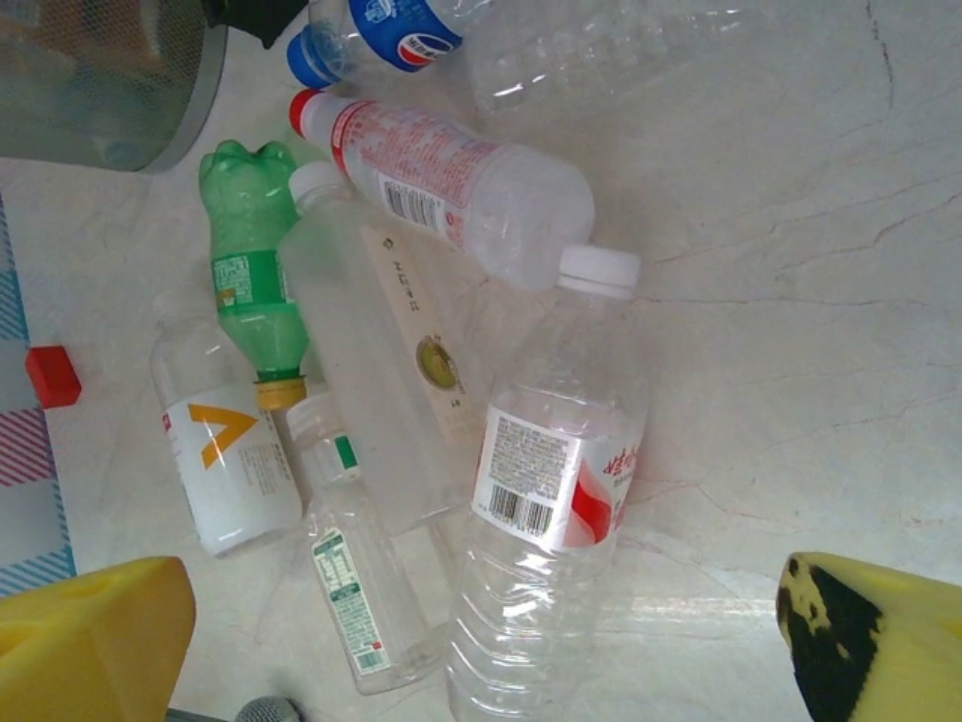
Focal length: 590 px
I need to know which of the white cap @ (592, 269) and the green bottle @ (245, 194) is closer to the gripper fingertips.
white cap
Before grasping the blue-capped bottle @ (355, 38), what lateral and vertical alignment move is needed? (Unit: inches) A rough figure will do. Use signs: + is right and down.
(-2, -3)
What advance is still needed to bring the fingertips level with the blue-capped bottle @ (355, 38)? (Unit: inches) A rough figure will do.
10
